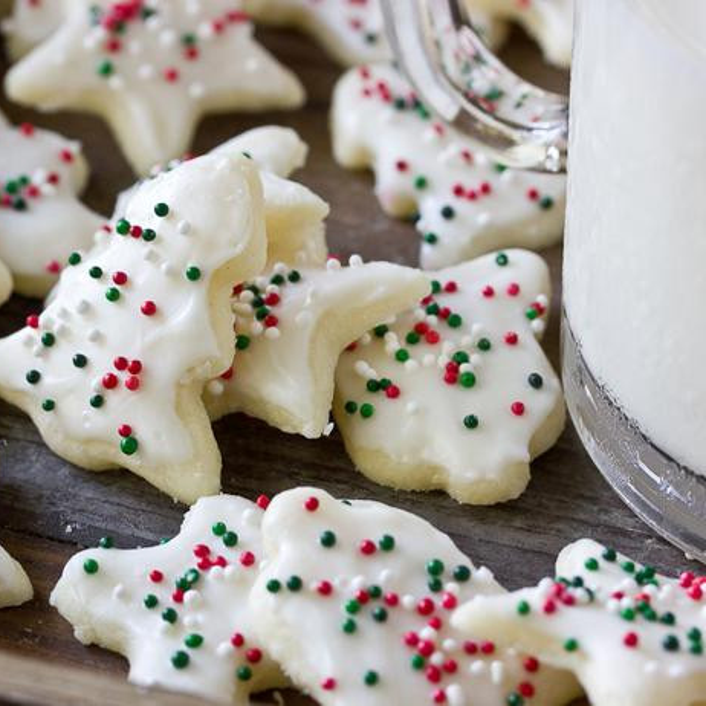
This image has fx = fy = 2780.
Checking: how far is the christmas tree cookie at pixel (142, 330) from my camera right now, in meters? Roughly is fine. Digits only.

0.41

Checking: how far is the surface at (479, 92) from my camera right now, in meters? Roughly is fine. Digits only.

0.44

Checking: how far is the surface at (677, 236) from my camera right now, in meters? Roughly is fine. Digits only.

0.36

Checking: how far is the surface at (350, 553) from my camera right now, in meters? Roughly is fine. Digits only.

0.39

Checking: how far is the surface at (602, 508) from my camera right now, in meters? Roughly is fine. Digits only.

0.42

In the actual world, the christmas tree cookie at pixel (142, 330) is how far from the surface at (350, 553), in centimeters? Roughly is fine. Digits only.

5

